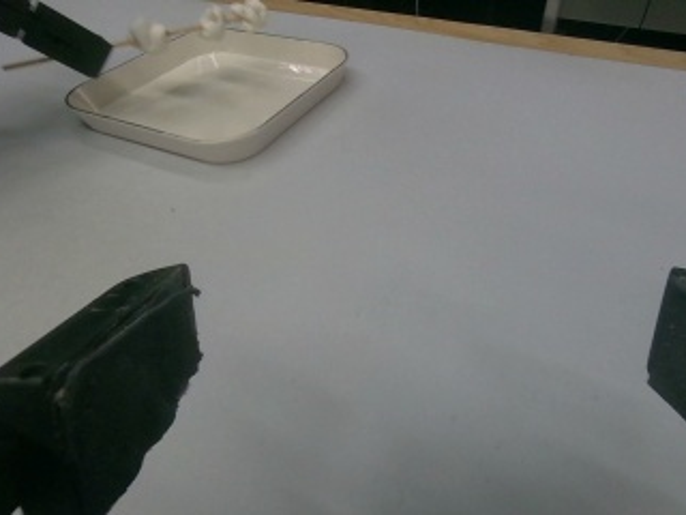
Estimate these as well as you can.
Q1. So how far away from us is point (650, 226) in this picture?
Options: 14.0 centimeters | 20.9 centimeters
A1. 20.9 centimeters

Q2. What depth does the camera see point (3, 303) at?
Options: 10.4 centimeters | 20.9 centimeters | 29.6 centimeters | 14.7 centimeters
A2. 20.9 centimeters

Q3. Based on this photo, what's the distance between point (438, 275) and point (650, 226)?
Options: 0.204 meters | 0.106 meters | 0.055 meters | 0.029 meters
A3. 0.106 meters

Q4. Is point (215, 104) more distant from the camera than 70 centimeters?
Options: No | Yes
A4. No

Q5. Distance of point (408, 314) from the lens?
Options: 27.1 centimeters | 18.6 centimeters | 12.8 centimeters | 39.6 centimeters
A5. 18.6 centimeters

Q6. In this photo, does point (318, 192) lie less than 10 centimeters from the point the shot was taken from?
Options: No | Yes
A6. No

